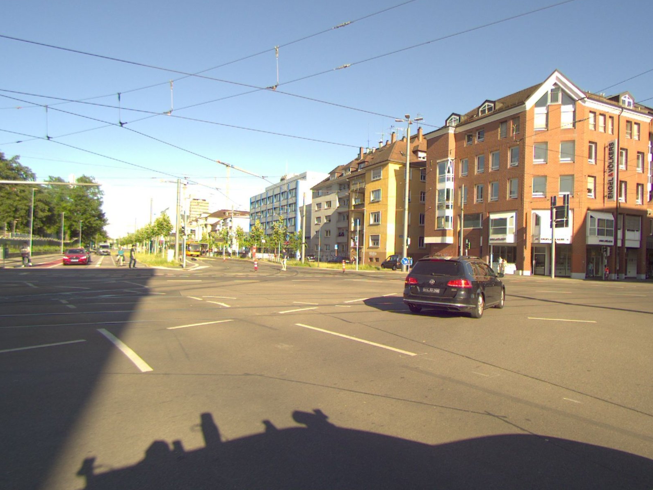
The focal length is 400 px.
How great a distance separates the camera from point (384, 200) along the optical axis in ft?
194

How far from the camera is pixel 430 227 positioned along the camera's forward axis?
2020 inches

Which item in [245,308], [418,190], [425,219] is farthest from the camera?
[418,190]

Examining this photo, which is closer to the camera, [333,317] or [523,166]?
[333,317]

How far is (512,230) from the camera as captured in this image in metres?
42.3

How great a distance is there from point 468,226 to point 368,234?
18437 millimetres

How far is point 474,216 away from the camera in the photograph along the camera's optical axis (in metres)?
50.4

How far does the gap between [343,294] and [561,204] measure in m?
31.9

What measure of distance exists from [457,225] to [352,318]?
4317 centimetres

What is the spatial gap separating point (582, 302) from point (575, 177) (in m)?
31.3

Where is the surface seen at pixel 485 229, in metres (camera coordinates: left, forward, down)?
(-17.80, 45.29, -1.64)

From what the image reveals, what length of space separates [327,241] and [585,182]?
46775 millimetres

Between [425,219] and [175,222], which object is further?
[425,219]

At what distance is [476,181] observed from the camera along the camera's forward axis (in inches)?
1832

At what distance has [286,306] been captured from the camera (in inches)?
409

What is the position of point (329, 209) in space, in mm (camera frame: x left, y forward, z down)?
(-587, 79226, -6724)

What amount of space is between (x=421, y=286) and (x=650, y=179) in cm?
5218

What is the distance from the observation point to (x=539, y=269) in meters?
45.9

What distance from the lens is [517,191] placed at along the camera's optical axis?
137 ft

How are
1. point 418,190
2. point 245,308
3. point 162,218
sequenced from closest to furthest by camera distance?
point 245,308 → point 162,218 → point 418,190

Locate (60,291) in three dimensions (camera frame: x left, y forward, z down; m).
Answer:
(7.78, 11.74, 1.29)

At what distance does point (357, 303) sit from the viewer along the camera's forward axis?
37.9 feet
